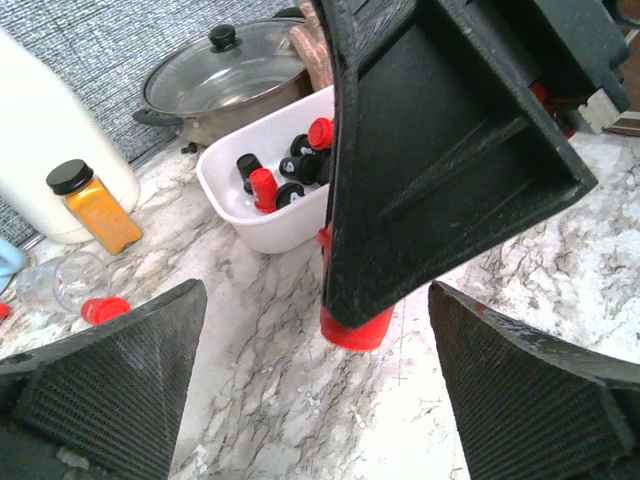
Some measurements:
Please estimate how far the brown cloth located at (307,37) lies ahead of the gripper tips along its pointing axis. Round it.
That'd be 43cm.
